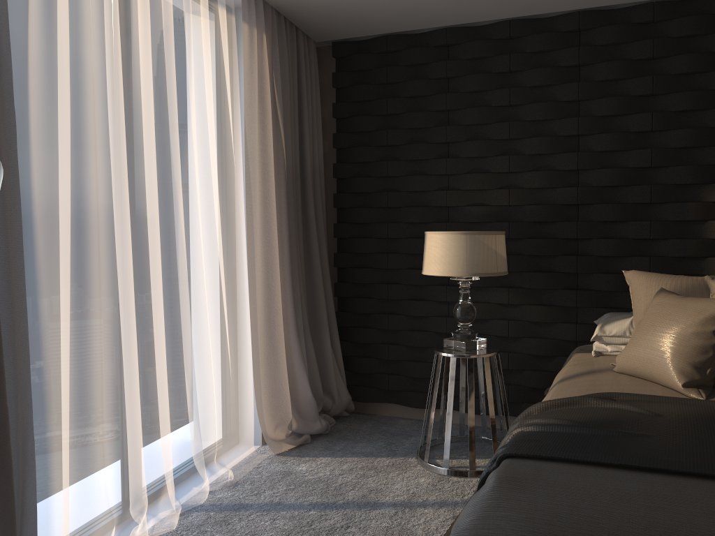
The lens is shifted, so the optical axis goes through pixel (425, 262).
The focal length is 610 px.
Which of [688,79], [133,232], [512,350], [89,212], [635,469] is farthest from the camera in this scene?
[512,350]

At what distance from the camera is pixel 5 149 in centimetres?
173

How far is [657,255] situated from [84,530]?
2.98 m

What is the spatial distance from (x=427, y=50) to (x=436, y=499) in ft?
8.58

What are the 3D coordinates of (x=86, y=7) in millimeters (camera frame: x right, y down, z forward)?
(-1149, -865, 2085)

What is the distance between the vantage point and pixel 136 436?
2.31m

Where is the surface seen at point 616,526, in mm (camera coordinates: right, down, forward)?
(463, 643, 1491)

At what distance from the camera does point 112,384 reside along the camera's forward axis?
2.27m

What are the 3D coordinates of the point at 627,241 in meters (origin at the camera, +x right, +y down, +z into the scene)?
(1.14, -0.12, 3.47)

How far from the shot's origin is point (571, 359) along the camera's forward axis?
10.7 ft

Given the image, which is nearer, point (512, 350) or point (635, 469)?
point (635, 469)

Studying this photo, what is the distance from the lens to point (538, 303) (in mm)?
3685

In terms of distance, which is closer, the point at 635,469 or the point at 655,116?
the point at 635,469

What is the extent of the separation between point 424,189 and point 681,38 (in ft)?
5.50

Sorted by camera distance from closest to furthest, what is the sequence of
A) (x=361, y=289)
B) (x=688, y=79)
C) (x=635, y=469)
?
(x=635, y=469) < (x=688, y=79) < (x=361, y=289)

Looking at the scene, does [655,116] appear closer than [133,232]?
No

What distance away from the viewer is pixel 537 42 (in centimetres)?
358

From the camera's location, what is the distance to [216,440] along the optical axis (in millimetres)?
2944

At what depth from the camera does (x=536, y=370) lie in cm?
371

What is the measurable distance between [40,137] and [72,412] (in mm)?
933

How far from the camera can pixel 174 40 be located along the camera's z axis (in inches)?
104

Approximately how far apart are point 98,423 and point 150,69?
1343 millimetres

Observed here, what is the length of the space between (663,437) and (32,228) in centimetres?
203
